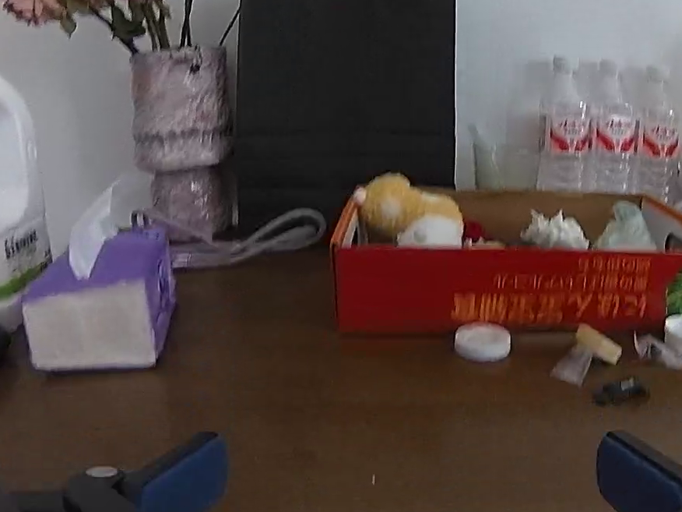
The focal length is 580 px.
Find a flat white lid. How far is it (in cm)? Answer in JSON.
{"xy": [483, 342], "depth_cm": 40.8}
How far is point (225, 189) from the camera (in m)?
0.70
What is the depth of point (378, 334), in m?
0.44
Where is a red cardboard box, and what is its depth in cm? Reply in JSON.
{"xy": [533, 295], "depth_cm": 42.7}
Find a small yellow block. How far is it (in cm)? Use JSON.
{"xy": [599, 346], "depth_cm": 39.4}
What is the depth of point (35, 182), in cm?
45.0
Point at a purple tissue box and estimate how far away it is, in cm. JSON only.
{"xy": [101, 301], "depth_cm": 35.5}
